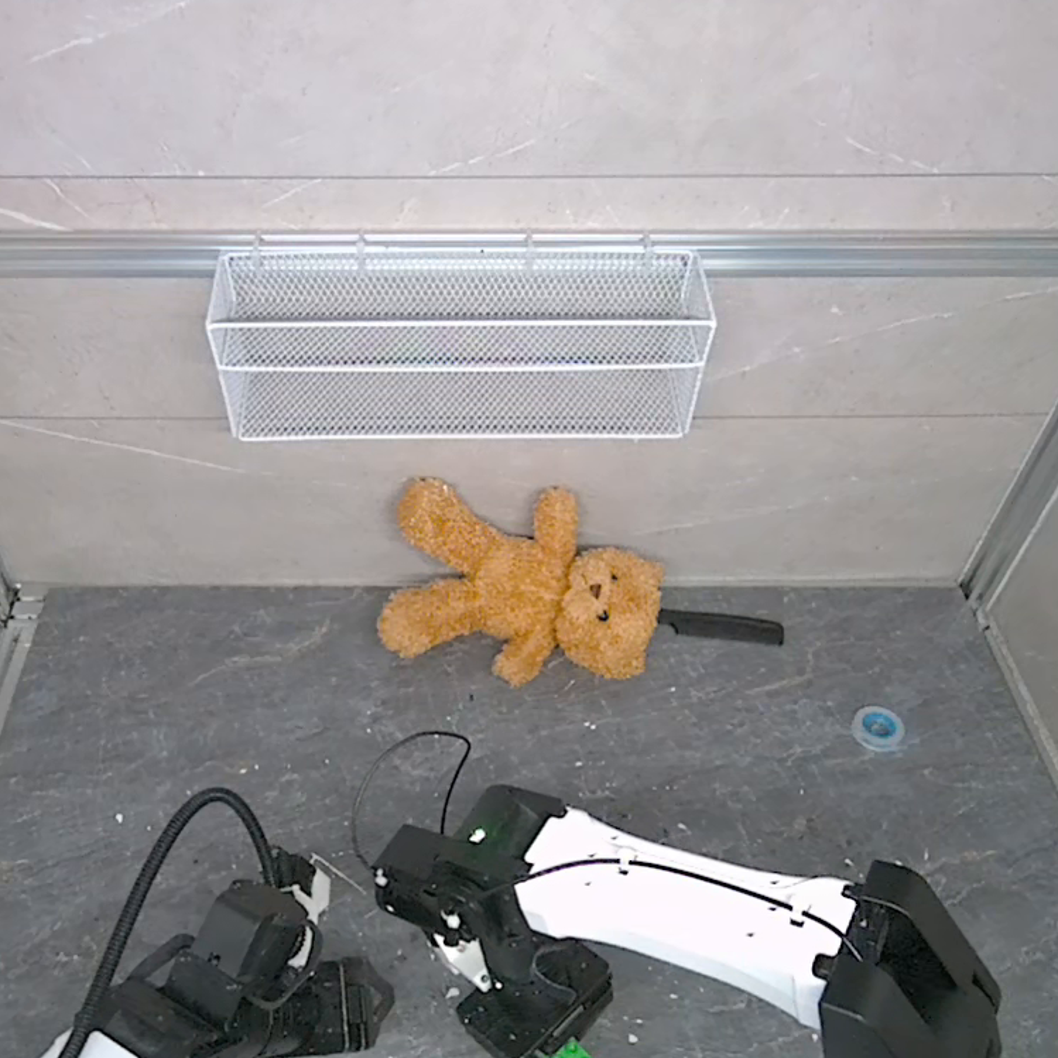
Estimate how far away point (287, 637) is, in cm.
118.8
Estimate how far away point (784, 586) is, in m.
1.247
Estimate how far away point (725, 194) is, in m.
0.907
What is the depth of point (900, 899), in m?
0.507
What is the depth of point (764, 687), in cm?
114.2
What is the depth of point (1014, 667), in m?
1.228
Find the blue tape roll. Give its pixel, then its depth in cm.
(876, 728), 110.1 cm
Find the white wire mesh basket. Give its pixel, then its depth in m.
(640, 349), 0.907 m
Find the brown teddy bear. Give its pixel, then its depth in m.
(544, 601), 1.136 m
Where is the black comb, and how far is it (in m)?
(764, 630), 1.199 m
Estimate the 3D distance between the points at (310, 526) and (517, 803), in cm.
64.8
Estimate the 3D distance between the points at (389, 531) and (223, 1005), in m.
0.650
